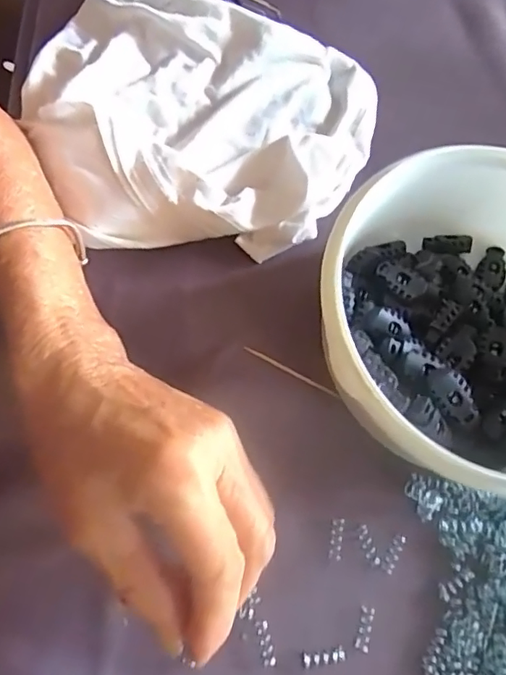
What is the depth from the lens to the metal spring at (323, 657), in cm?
24.7
